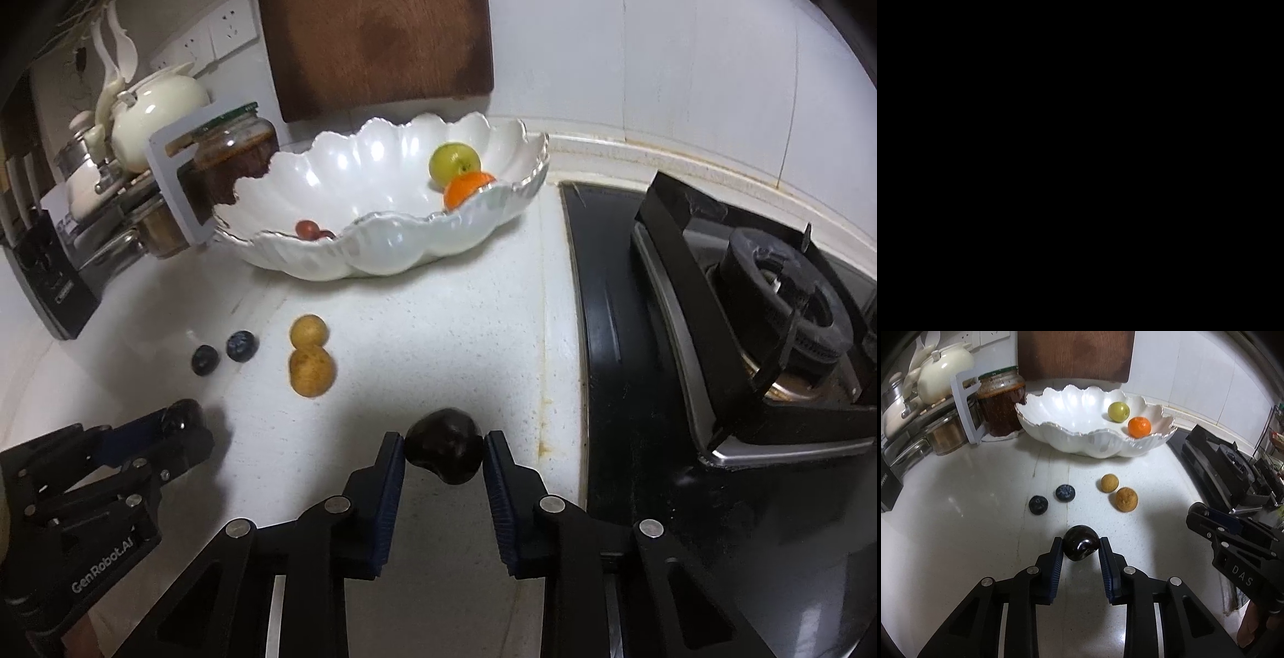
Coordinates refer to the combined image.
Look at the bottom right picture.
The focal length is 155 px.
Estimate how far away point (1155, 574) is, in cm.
12.9
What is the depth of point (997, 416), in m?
0.23
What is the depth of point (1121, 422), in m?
0.30
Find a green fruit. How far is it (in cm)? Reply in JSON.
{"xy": [1119, 411], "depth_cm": 27.6}
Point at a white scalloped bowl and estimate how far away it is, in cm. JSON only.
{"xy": [1083, 442], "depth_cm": 16.7}
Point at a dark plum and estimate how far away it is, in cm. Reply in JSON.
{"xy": [1080, 543], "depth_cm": 11.2}
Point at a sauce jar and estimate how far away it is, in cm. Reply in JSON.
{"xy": [1002, 404], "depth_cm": 21.6}
